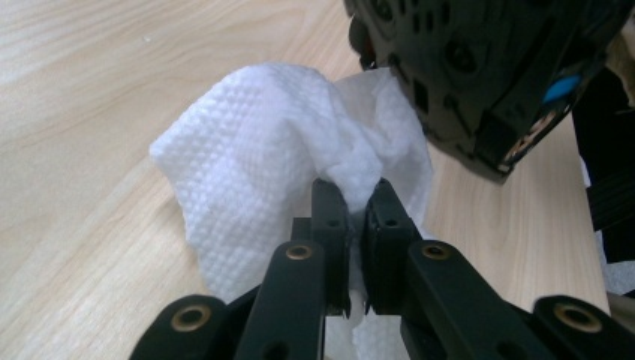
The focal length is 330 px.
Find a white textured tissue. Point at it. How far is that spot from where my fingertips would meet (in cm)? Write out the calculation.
Where the fingertips would meet: pixel (345, 201), depth ≈ 11.4 cm
White textured tissue: pixel (283, 128), depth ≈ 9.0 cm
Ahead = object depth - fingertip depth = 9.0 - 11.4 = -2.4 cm
Right of the fingertips ≈ -1.9 cm
Down from the fingertips ≈ -2.2 cm
Distance = √(ahead² + right² + down²) = √((-2.4)² + (-1.9)² + (-2.2)²) = 3.8 cm
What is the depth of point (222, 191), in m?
0.099
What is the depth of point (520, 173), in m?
0.215
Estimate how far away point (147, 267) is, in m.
0.108
